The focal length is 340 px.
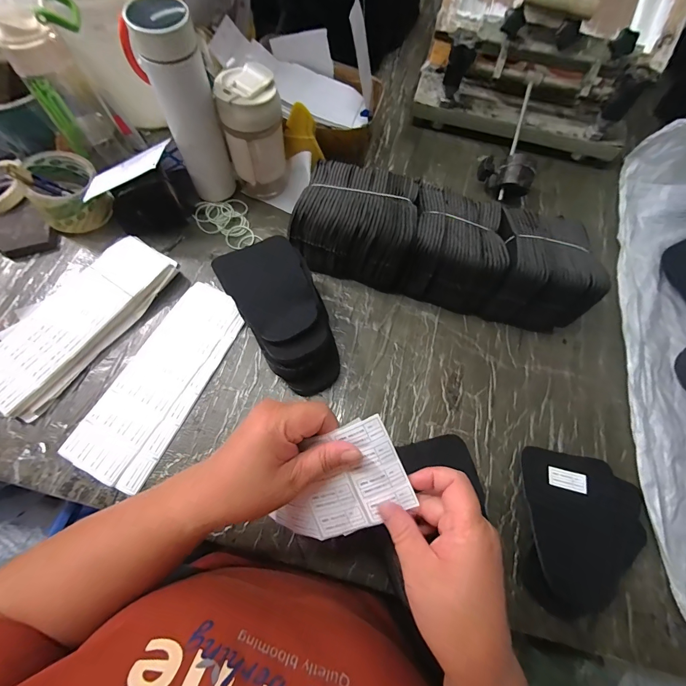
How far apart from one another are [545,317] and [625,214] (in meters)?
0.266

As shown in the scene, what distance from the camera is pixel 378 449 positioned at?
25.4 centimetres

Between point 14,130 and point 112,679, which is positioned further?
point 14,130

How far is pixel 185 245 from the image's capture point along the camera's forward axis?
1.671 ft

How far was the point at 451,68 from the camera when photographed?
0.517m

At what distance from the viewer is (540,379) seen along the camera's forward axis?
1.502ft

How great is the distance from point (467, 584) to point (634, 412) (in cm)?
37.6

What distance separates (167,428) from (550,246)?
52.3 centimetres

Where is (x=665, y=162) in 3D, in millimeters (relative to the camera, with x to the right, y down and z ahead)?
(494, -276, 515)

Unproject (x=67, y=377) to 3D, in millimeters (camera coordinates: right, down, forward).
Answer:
(-342, 43, 417)

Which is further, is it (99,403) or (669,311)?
(669,311)

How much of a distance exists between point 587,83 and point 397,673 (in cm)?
76.9

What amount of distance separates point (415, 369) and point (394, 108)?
0.508 m

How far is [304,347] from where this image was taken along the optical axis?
0.382m

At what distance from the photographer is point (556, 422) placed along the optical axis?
1.441 feet

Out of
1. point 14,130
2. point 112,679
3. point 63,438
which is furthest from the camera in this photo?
point 14,130

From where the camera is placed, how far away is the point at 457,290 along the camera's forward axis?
0.451 m

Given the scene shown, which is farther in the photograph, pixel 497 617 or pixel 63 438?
pixel 63 438

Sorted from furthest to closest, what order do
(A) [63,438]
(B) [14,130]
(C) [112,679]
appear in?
(B) [14,130]
(A) [63,438]
(C) [112,679]

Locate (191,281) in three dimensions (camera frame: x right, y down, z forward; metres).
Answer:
(-0.219, -0.088, 0.484)

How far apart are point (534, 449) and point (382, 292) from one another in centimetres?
28.3

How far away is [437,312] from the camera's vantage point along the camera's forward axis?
494 millimetres

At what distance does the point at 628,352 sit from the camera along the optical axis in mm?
463
